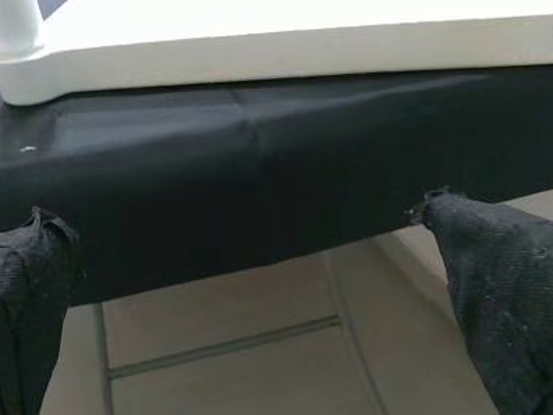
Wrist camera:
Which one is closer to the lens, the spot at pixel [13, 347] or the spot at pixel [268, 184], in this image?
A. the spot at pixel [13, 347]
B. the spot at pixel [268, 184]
A

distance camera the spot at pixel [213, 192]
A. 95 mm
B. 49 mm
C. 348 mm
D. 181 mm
C

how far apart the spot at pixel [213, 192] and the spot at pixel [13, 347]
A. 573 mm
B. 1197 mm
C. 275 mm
C

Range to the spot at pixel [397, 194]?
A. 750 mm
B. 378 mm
B

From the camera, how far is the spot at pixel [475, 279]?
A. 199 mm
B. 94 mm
B

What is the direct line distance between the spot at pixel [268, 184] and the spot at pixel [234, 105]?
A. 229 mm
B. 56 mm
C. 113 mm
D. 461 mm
B

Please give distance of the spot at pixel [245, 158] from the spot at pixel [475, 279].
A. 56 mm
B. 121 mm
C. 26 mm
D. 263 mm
D

